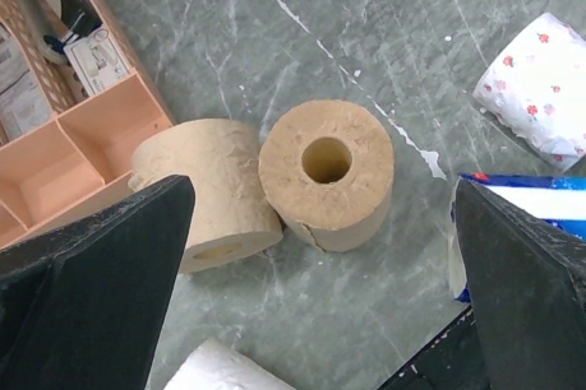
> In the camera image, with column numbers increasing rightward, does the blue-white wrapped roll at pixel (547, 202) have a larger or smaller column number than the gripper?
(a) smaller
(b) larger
b
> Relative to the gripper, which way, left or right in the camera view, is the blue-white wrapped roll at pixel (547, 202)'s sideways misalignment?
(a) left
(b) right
b
